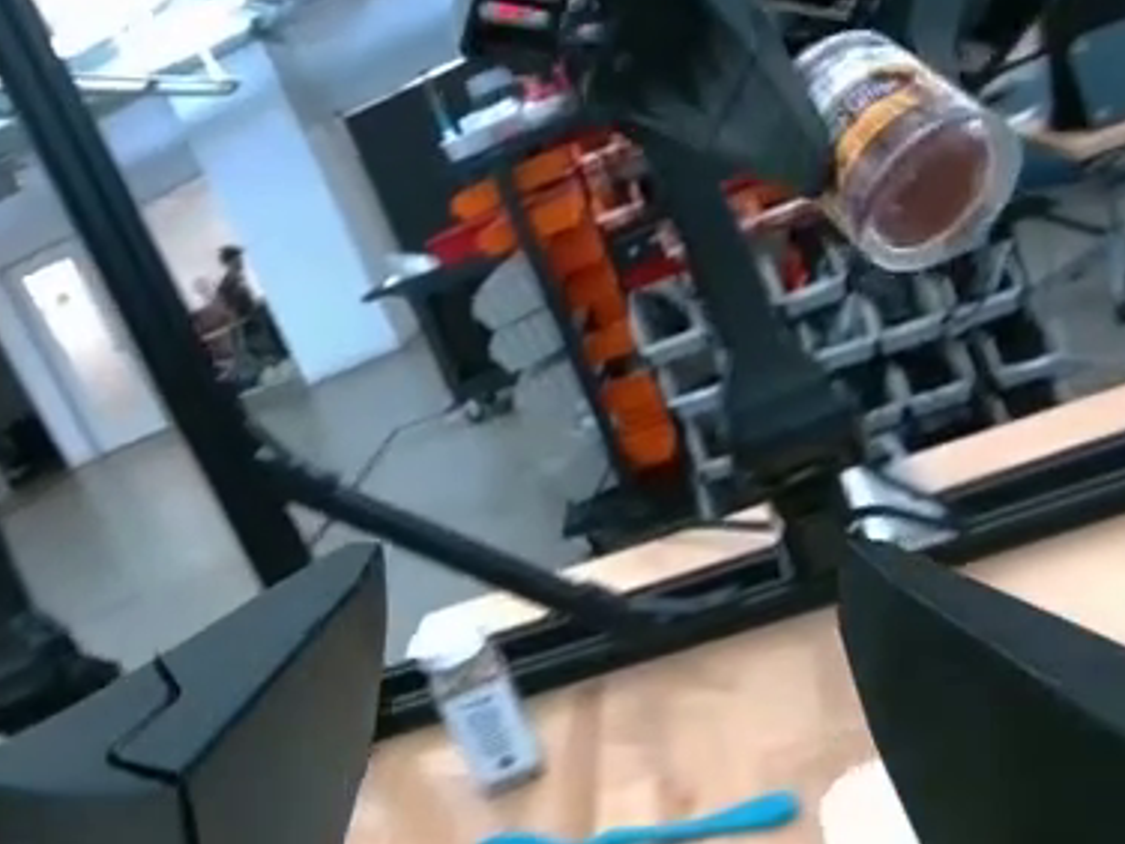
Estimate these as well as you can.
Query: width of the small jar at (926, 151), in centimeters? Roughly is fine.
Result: 5 centimeters.
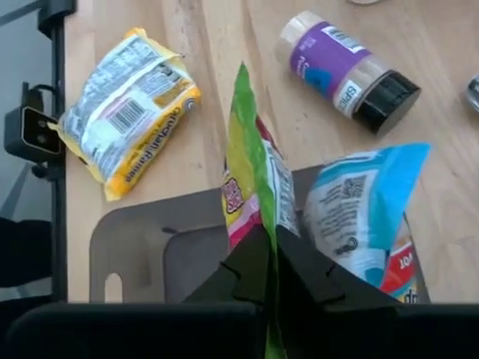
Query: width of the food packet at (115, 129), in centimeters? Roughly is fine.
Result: 13 centimeters.
